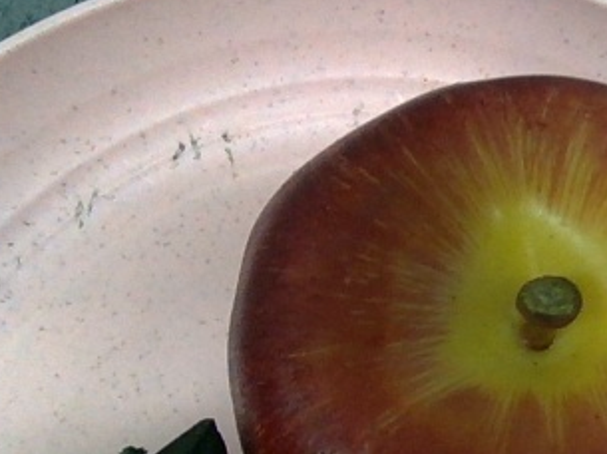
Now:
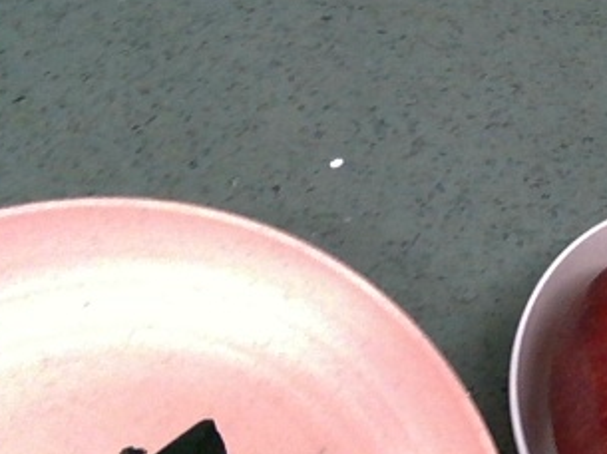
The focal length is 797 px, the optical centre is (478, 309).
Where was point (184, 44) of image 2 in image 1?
out of view
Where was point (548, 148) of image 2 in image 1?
out of view
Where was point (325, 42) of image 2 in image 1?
out of view
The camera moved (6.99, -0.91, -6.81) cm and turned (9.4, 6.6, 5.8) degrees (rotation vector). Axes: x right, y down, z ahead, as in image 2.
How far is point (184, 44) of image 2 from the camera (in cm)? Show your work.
Match in image 1: out of view, so can't triangulate
Estimated depth ≈ 29.1 cm
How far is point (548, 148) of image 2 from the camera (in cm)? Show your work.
Match in image 1: out of view, so can't triangulate
Estimated depth ≈ 28.8 cm
